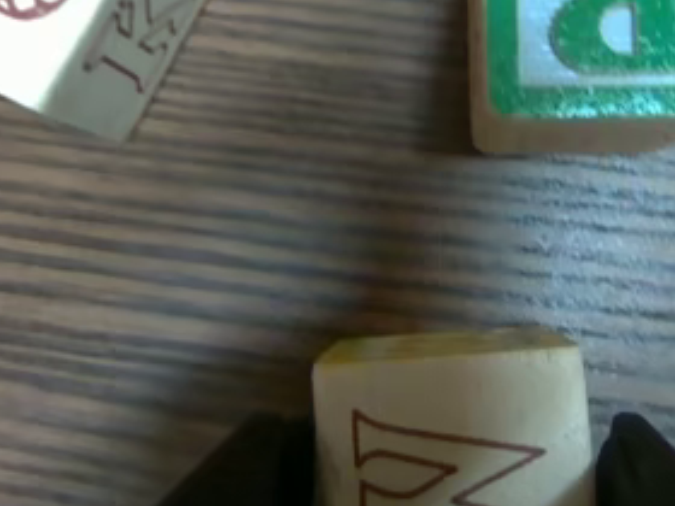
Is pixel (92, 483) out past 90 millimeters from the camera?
Yes
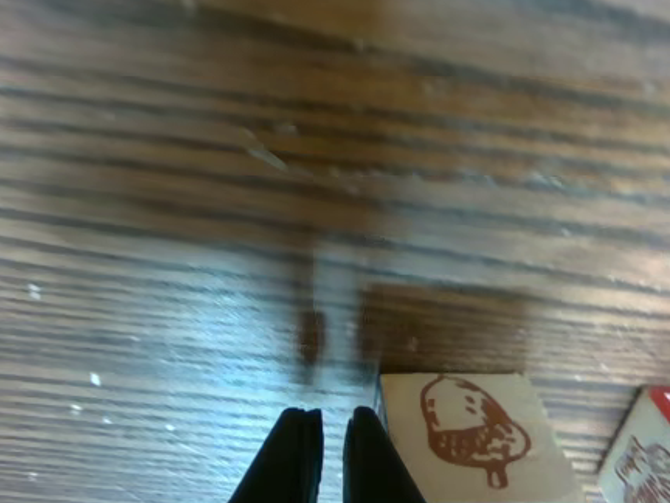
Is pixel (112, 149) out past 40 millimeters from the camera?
Yes
